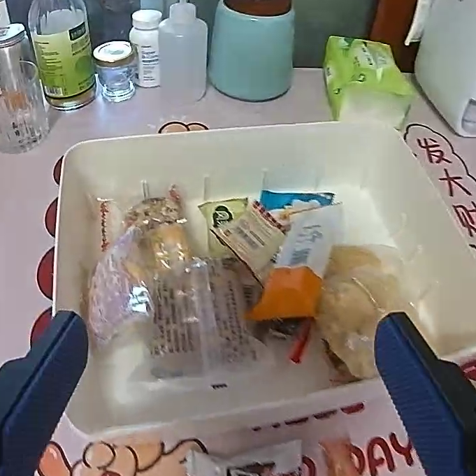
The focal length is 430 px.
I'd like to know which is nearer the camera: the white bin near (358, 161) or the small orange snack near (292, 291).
The small orange snack.
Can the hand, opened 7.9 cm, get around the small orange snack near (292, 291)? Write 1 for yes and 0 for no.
1
